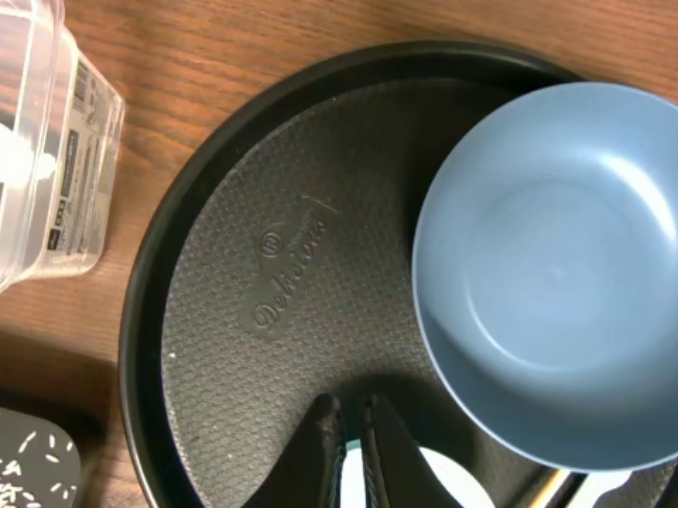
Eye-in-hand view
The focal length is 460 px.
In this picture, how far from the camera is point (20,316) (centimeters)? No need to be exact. around 26 centimetres
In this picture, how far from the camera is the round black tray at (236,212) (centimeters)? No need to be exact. around 27 centimetres
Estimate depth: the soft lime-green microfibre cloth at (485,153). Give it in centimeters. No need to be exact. not in this picture
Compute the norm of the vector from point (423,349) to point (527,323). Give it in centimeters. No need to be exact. around 7 centimetres
